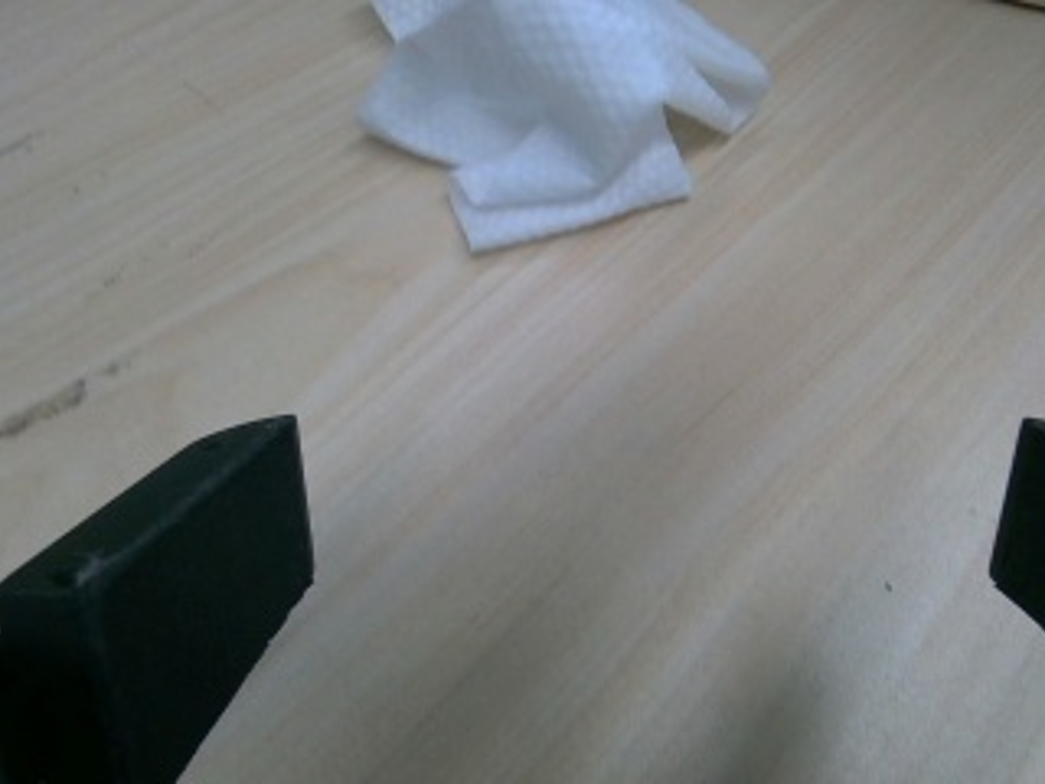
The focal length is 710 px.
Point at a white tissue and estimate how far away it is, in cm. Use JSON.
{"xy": [524, 93], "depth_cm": 16.7}
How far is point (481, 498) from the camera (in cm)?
14.2
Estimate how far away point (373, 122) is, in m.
0.182
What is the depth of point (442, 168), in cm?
18.7
